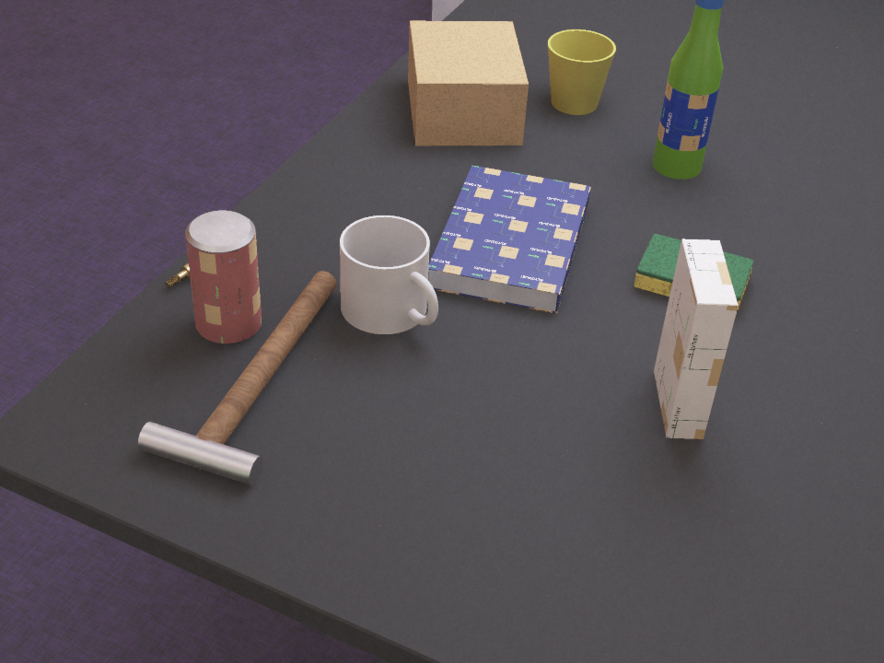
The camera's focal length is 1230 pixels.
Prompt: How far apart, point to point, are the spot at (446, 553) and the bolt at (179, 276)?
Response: 0.45 m

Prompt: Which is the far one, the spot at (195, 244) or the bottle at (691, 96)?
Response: the bottle at (691, 96)

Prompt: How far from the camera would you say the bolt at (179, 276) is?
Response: 1.29 m

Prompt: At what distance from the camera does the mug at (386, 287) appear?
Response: 1.21 m

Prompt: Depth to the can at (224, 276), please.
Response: 1.16 m

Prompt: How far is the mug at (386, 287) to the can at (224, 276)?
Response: 0.16 m

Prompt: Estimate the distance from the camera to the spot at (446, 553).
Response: 1.04 m

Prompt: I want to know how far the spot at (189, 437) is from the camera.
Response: 1.09 m

